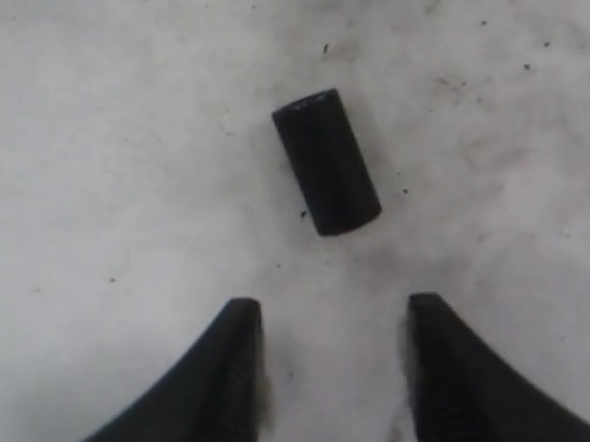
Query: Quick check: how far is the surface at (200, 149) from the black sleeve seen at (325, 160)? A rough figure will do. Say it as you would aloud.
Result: three centimetres
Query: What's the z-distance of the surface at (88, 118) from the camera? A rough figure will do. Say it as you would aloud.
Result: fifteen centimetres
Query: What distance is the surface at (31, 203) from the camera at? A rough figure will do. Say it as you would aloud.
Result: sixteen centimetres
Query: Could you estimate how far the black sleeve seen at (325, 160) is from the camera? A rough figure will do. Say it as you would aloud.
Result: fifteen centimetres
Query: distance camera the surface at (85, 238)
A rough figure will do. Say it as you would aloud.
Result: sixteen centimetres
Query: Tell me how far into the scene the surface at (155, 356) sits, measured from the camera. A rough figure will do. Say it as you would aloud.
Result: seventeen centimetres
